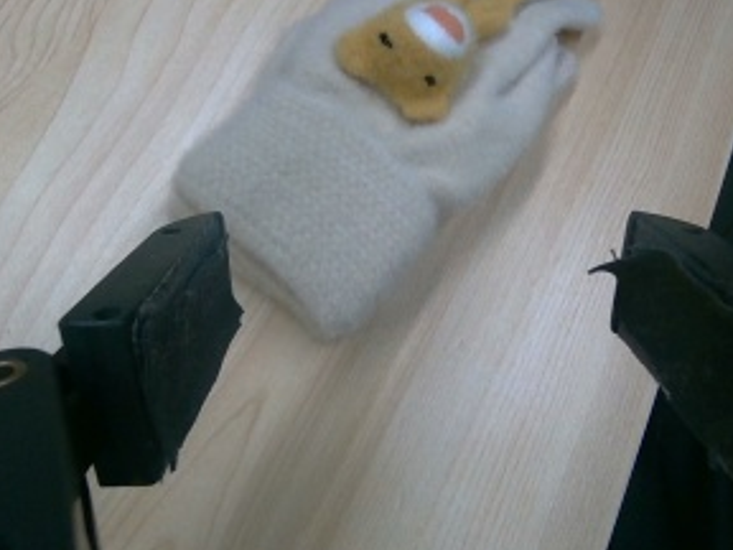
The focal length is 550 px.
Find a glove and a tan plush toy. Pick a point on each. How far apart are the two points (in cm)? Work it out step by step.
Glove: at (337, 184), depth ≈ 16.6 cm
Tan plush toy: at (403, 52), depth ≈ 16.9 cm
Difference across the image ≈ 4.6 cm
Depth difference = 16.9 - 16.6 = 0.3 cm
Straight-line distance = √(difference across the image² + depth difference²) = √(4.6² + 0.3²) = 4.6 cm
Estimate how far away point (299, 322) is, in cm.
19.1
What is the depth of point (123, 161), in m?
0.201
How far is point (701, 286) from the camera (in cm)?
8.1
